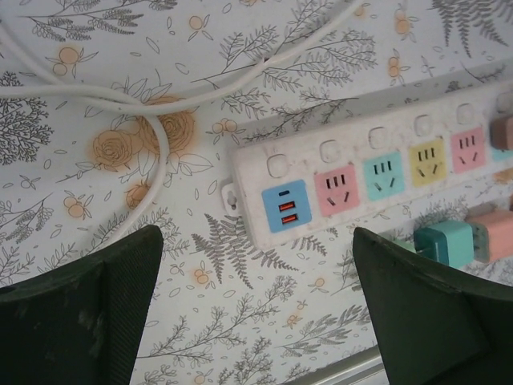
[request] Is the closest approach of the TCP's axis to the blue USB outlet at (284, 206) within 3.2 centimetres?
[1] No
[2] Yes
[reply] 1
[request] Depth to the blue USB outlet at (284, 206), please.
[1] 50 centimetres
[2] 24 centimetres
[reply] 2
